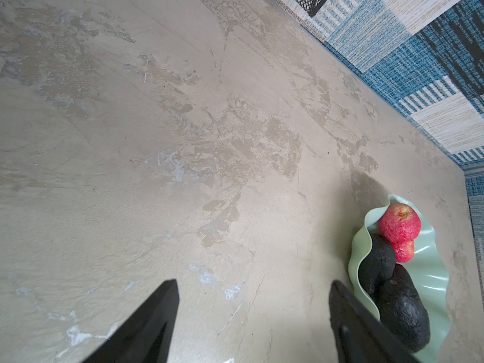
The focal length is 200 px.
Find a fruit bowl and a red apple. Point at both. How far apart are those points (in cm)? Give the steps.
Fruit bowl: at (426, 268), depth ≈ 36.9 cm
Red apple: at (400, 223), depth ≈ 30.7 cm
Offset across the image ≈ 12.9 cm
Depth offset = 36.9 − 30.7 = 6.2 cm
Straight-line distance = √(offset across the image² + depth offset²) = √(12.9² + 6.2²) = 14.3 cm
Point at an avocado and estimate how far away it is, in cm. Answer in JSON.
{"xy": [402, 310], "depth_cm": 25.6}
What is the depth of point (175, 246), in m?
0.22
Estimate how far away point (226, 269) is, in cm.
24.3
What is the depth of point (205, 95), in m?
0.28
